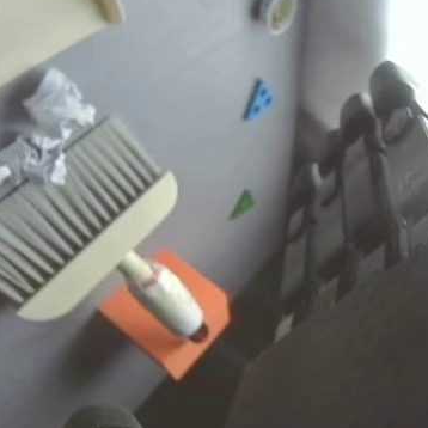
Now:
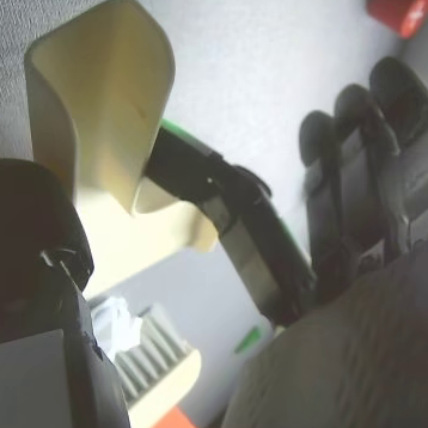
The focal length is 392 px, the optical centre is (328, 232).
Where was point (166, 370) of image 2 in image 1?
[142, 189]
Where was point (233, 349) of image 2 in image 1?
[227, 216]
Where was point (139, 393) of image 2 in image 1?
[119, 209]
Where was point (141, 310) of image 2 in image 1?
[100, 118]
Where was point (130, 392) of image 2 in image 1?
[111, 206]
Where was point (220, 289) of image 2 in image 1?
[187, 122]
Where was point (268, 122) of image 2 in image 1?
out of view
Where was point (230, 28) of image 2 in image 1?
out of view
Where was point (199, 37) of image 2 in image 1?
out of view
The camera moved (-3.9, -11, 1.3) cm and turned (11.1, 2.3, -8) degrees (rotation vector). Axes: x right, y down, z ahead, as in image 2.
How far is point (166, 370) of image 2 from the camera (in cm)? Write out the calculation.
Same point in image 1: (142, 189)
Lens distortion: small
Without the rotation = (142, 189) rotated by (-11.1, -2.3, 8) degrees = (127, 238)
Disparity in y = 238 - 370 = -132 px
Pixels from centre = 238 - 232 = 6 px
Depth = (focal length · move down - pixels from centre · move ahead) / disparity = (392 · (-11) - 6 · 1.3) / (-132) = (-4312 - 7.8) / (-132) = -4319.8 / (-132) = 32.7 cm
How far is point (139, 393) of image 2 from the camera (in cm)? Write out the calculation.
Same point in image 1: (119, 209)
Lens distortion: small
Without the rotation = (119, 209) rotated by (-11.1, -2.3, 8) degrees = (98, 255)
Disparity in y = 255 - 393 = -138 px
Pixels from centre = 255 - 232 = 23 px
Depth = (focal length · move down - pixels from centre · move ahead) / disparity = (392 · (-11) - 23 · 1.3) / (-138) = (-4312 - 29.9) / (-138) = -4341.9 / (-138) = 31.5 cm
